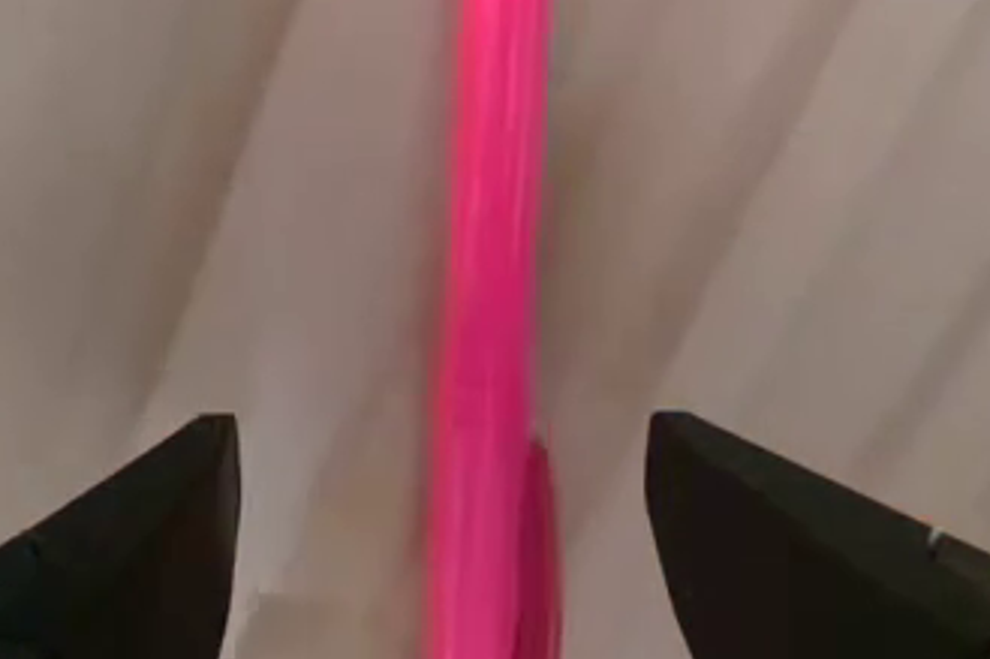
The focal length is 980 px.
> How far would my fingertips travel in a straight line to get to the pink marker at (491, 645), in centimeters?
2.5 cm
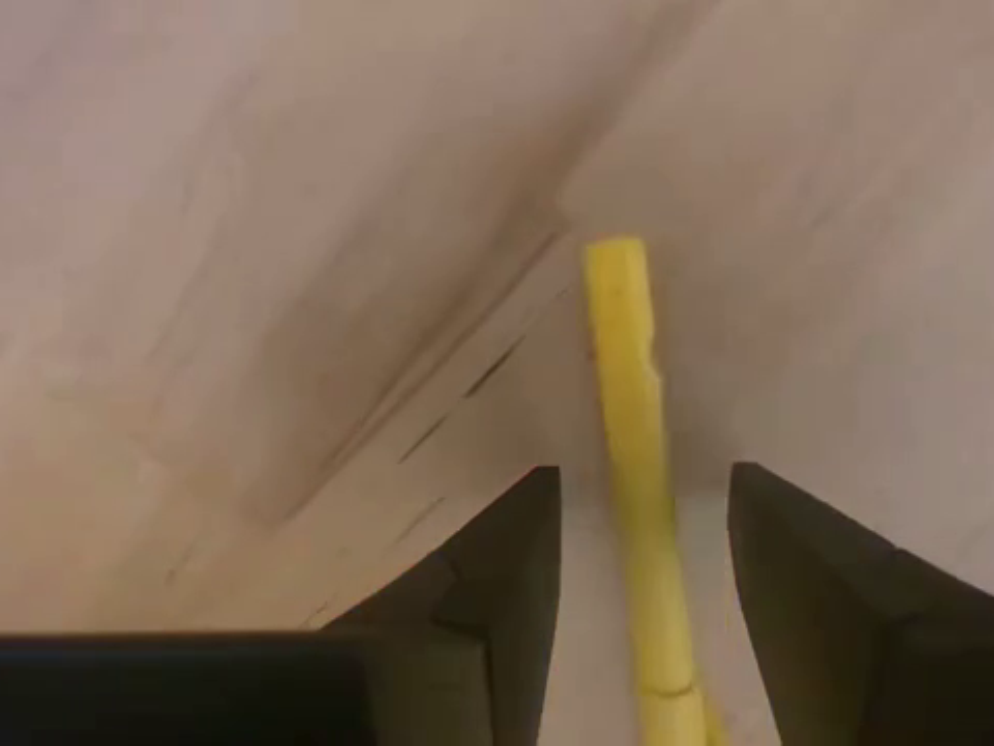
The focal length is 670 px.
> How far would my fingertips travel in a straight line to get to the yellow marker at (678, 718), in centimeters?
4.3 cm
